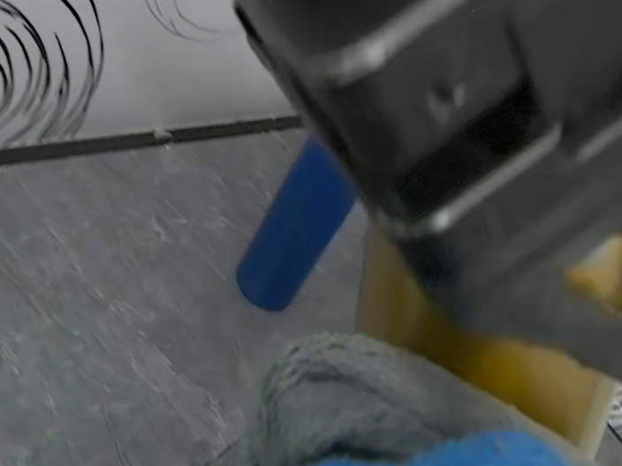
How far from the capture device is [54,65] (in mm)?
583

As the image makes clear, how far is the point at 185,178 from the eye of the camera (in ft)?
2.105

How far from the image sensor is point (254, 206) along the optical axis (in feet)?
2.180

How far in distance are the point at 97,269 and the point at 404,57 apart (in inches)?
20.00

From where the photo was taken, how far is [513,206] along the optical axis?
2.67 inches

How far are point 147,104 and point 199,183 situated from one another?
0.424ft

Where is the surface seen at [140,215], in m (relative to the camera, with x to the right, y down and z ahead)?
(-0.170, -0.019, 0.583)

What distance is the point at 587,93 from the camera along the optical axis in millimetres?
67

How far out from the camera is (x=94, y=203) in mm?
564

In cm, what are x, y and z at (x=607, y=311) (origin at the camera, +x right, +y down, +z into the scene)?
(4.8, 1.1, 10.1)

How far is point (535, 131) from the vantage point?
2.63 inches

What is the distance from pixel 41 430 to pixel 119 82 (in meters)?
0.364

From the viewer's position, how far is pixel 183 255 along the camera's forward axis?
0.577 meters

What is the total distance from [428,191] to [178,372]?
0.464 metres

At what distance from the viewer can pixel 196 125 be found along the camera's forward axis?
2.560ft

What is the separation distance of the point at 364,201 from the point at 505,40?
24mm

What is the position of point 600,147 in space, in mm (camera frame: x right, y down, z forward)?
(32, -9, 67)
